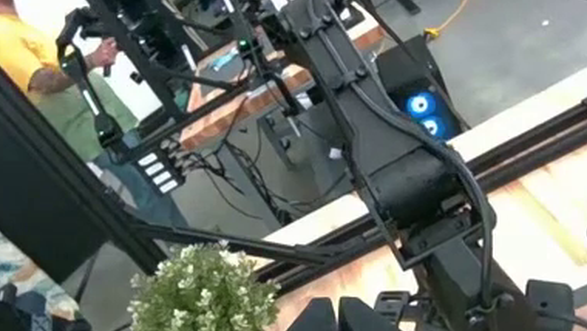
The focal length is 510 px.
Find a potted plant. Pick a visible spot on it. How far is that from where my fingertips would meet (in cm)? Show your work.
Where the fingertips would meet: pixel (344, 322), depth ≈ 10.9 cm
Potted plant: pixel (201, 310), depth ≈ 57.9 cm
Forward = object depth − fingertip depth = 57.9 − 10.9 = 47.0 cm
Right of the fingertips ≈ -11.8 cm
Down from the fingertips ≈ 6.6 cm
Total distance = √(forward² + right² + down²) = √(47.0² + (-11.8)² + 6.6²) = 48.9 cm
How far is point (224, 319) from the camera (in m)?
0.59
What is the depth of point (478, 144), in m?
0.85
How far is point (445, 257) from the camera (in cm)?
36.4
